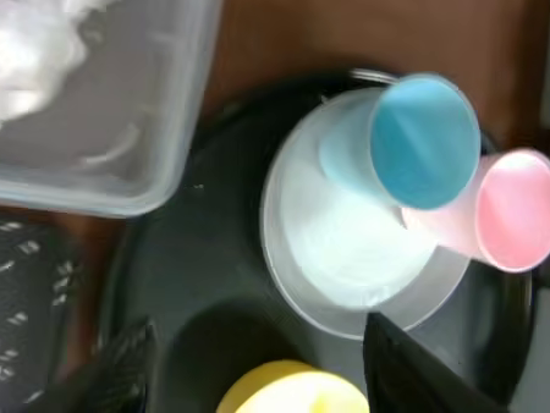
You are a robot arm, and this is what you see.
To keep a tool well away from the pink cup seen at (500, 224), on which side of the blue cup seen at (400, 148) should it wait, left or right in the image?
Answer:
left
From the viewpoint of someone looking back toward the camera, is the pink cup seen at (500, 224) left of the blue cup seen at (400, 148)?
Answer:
yes
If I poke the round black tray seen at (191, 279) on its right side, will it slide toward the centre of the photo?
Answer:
no
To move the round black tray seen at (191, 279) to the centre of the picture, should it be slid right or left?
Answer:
right
